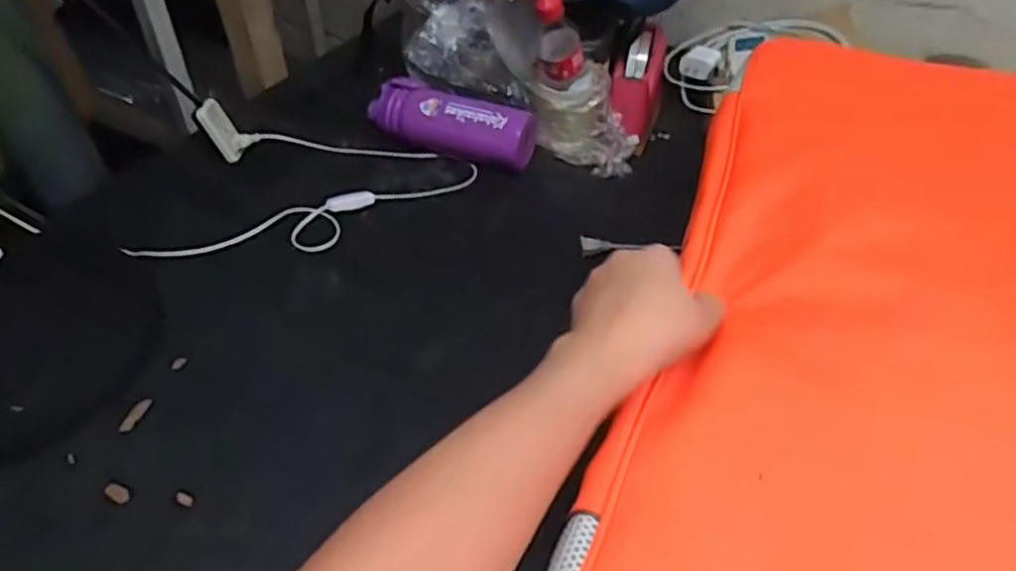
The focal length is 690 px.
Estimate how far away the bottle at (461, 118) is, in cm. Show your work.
Edge pixels: (370, 102), (534, 148)
Actual size: about 23.0 cm
Size in the image = sqrt((534 - 370)^2 + (148 - 102)^2) = 170 px
Depth = focal length * actual size / size in the image = 690 * 23.0 / 170 = 93.4 cm
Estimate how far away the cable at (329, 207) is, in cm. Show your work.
Edge pixels: (121, 250), (477, 169)
Actual size: about 45.1 cm
Size in the image = sqrt((477 - 121)^2 + (250 - 169)^2) = 365 px
Depth = focal length * actual size / size in the image = 690 * 45.1 / 365 = 85.3 cm
